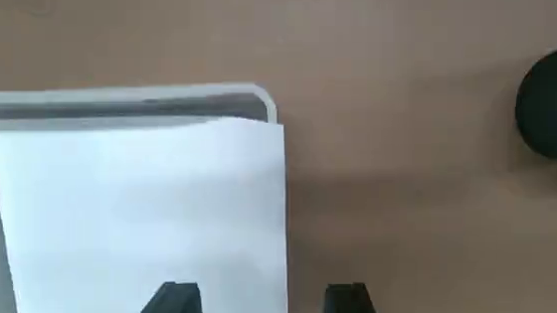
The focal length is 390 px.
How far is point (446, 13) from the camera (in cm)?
27.2
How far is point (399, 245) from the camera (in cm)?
30.6
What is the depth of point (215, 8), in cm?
27.6
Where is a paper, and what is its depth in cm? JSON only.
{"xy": [120, 206], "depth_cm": 30.6}
